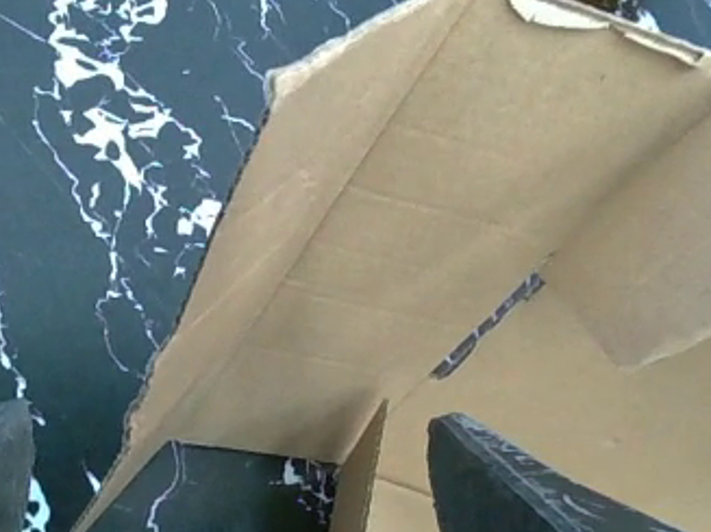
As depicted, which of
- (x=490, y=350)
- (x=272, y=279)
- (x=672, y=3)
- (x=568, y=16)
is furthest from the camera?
(x=672, y=3)

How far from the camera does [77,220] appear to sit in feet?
0.983

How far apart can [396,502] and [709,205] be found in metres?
0.166

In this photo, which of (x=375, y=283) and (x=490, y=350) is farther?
(x=490, y=350)

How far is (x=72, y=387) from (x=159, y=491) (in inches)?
1.75

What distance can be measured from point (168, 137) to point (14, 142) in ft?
0.202

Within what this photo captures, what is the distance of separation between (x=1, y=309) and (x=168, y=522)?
0.294 ft

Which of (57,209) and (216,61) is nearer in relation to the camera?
(57,209)

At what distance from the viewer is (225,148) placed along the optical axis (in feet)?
1.143

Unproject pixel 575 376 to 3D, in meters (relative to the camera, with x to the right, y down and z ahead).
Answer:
(0.063, 0.033, 0.254)

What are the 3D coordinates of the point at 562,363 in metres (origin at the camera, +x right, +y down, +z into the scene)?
(0.058, 0.028, 0.250)

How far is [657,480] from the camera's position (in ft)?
0.907

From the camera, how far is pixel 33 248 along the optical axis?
0.286 m

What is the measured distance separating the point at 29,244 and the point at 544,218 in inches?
6.98

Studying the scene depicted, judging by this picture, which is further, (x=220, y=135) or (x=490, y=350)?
(x=220, y=135)

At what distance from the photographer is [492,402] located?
26.3 cm

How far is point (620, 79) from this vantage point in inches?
6.98

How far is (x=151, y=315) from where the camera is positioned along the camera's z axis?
29.4cm

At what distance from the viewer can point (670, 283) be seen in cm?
16.6

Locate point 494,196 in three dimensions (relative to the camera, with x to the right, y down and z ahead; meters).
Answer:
(0.030, -0.015, 0.197)

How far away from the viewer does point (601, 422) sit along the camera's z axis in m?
0.266

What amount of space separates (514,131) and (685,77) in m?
0.034

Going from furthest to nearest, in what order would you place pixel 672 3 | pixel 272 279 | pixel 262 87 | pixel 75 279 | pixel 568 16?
pixel 672 3, pixel 262 87, pixel 75 279, pixel 272 279, pixel 568 16
